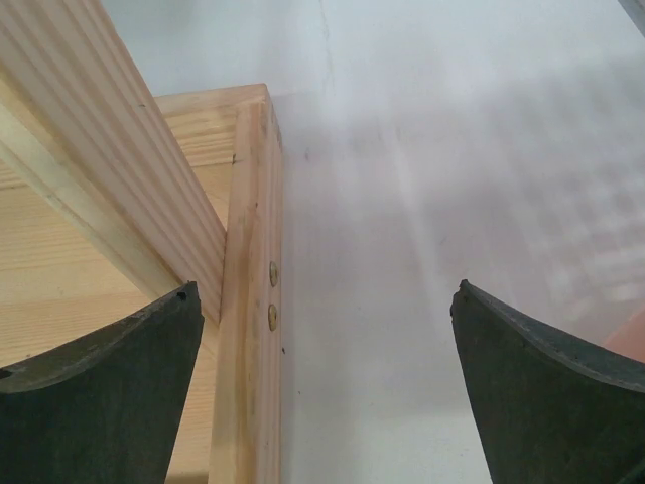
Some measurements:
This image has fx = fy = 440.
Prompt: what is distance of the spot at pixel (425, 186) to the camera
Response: 26.2 cm

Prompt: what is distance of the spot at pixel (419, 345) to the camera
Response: 21.6 cm

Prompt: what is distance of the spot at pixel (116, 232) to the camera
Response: 12.8 cm

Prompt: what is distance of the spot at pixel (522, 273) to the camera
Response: 22.8 cm

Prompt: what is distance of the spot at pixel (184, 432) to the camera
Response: 20.8 cm

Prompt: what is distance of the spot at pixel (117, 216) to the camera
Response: 12.4 cm

